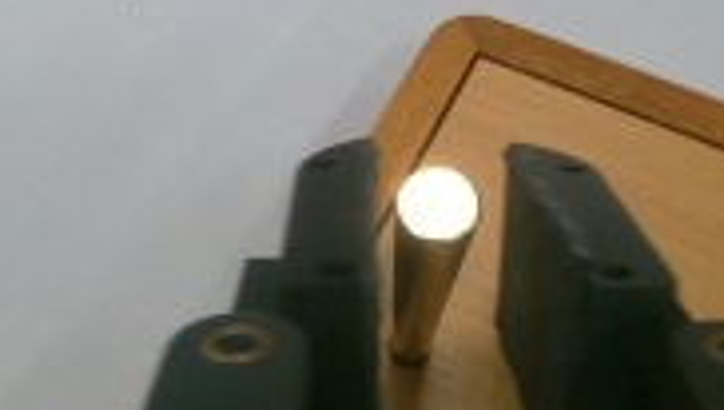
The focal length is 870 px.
Q: Point to the short brass peg, then give the depth in inches.
A: <427, 260>, 3.8 inches
